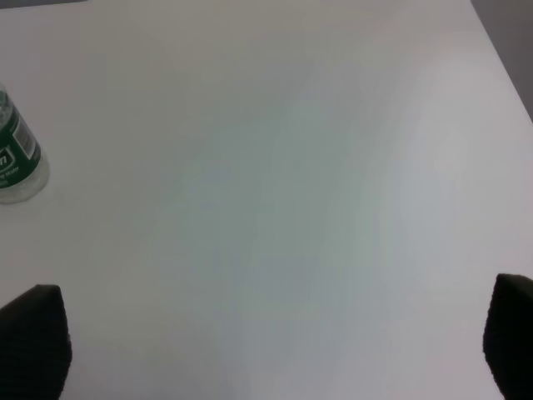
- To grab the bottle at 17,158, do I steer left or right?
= left
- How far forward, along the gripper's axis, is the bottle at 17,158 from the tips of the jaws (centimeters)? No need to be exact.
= 27
